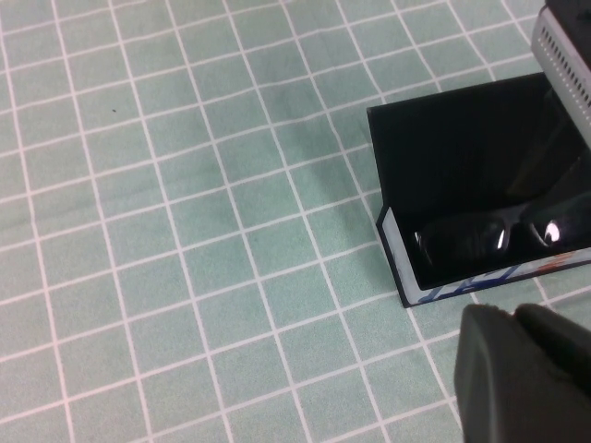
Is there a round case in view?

No

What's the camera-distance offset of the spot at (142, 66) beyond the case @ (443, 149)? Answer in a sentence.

The additional distance from the camera to the spot at (142, 66), beyond the case @ (443, 149), is 10 centimetres.

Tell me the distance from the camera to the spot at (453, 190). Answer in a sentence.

From the look of it, the spot at (453, 190) is 38 centimetres from the camera.

